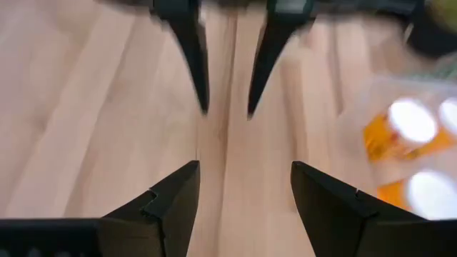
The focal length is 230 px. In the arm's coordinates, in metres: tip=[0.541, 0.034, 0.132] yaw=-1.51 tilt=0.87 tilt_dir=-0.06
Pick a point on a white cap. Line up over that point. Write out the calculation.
White cap: at (411, 120)
Spot straight below the gripper: (218, 213)
Gap right in the picture ≈ 0.170 m
Gap up in the picture ≈ 0.075 m
Picture right, in the arm's axes = (cos(yaw), sin(yaw)) = (cos(-1.51), sin(-1.51)) = (0.061, -0.998)
Picture up, in the arm's axes = (-sin(yaw), cos(yaw)) = (0.998, 0.061)
Move = gap right × picture right + gap up × picture up = 0.170 × (0.061, -0.998) + 0.075 × (0.998, 0.061) = (0.085, -0.165) m
New position = tip + move = (0.541, 0.034) + (0.085, -0.165) = (0.626, -0.131) m
Distance to move = √(0.085² + (-0.165)²) = 0.186 m
Already lined up (within 0.02 m)? 0.186 ≥ 0.02, so no
